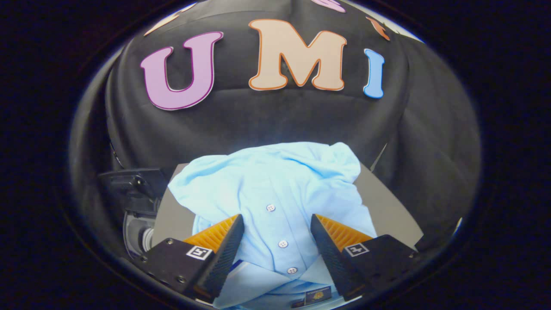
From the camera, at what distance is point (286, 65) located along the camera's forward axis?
35.3 centimetres

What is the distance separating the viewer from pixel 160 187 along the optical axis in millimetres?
291

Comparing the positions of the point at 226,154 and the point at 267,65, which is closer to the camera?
the point at 267,65

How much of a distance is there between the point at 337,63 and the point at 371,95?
268mm

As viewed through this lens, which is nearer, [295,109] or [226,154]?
[295,109]

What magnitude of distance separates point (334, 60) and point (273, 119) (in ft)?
1.19

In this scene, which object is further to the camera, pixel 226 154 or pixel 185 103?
pixel 226 154

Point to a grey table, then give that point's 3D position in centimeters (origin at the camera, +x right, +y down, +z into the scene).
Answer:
(387,206), at (17.3, 8.5, 16.4)

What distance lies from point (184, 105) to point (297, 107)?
41.0 centimetres

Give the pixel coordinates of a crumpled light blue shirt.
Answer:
(275, 181)

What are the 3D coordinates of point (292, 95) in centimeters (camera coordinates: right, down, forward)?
(4.8, -26.0, 44.2)

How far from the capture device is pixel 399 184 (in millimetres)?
786

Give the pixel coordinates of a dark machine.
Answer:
[129,189]

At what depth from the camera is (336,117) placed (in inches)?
21.32

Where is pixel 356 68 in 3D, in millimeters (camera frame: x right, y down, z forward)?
(325, -443, 396)

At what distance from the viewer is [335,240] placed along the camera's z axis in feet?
0.28

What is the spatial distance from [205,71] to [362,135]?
776 mm

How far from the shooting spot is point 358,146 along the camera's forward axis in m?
0.69

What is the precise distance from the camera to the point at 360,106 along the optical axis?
0.53 metres

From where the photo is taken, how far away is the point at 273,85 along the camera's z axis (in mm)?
401
